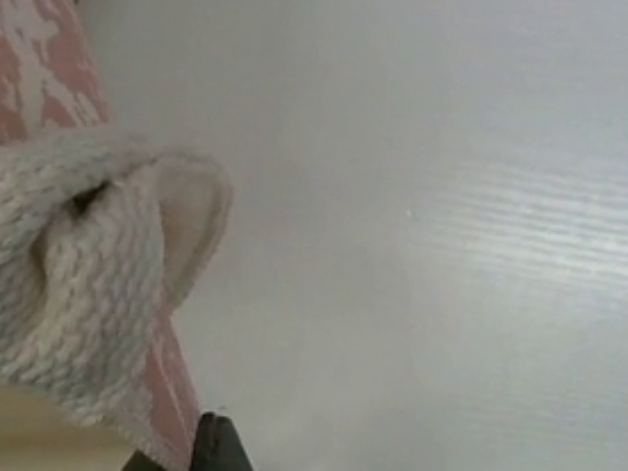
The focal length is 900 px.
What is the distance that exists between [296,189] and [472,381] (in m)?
0.106

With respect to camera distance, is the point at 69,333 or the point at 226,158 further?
the point at 226,158

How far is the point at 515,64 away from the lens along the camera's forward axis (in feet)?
1.227

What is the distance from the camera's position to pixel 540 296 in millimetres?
371

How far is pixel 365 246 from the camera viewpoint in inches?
14.74

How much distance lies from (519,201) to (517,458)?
0.104m

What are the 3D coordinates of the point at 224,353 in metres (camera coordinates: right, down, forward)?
(-0.038, 0.050, 0.375)

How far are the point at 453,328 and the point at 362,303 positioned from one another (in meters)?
0.038

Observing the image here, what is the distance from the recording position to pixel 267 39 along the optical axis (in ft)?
1.238

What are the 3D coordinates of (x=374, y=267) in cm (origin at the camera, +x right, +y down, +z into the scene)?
(2.4, 1.4, 37.4)

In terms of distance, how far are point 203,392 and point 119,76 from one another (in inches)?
5.41

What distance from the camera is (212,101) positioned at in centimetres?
37.8

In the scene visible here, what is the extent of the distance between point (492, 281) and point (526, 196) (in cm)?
3.6

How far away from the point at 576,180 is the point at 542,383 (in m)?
0.082

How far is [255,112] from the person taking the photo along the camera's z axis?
37.7 centimetres

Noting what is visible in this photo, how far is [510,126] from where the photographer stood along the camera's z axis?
0.374 m

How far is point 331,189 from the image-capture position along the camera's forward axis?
1.232 feet

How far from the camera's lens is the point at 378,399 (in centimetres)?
37.2

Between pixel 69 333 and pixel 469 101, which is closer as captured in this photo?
pixel 69 333

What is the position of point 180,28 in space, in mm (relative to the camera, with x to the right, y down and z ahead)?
(-56, -85, 378)
